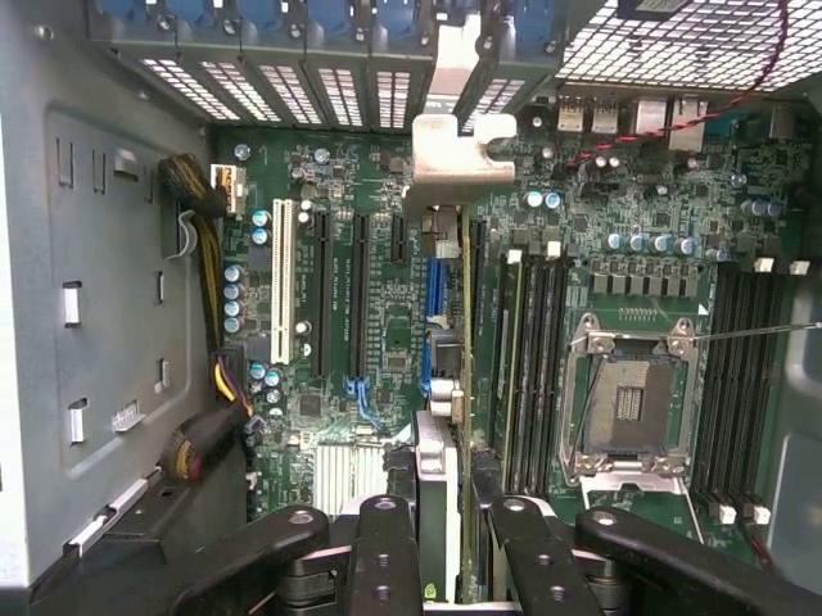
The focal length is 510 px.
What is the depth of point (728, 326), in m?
0.287
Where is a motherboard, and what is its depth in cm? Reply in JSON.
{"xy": [620, 256], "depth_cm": 28.0}
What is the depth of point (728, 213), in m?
0.280
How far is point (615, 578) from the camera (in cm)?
9.6
